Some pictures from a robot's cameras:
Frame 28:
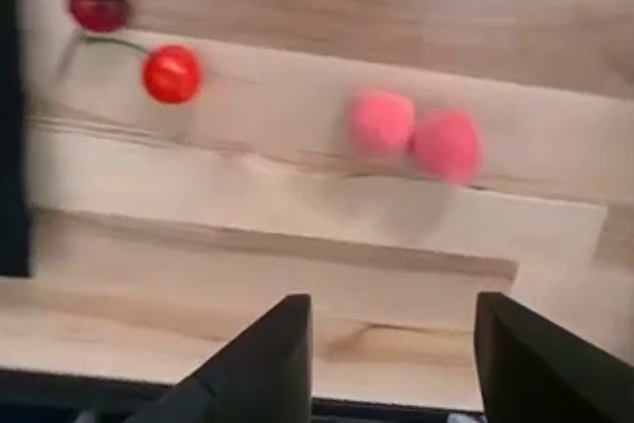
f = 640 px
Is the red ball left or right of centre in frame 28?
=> left
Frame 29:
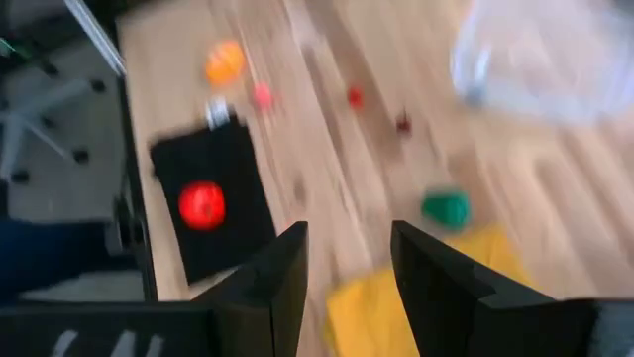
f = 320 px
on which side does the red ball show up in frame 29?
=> left
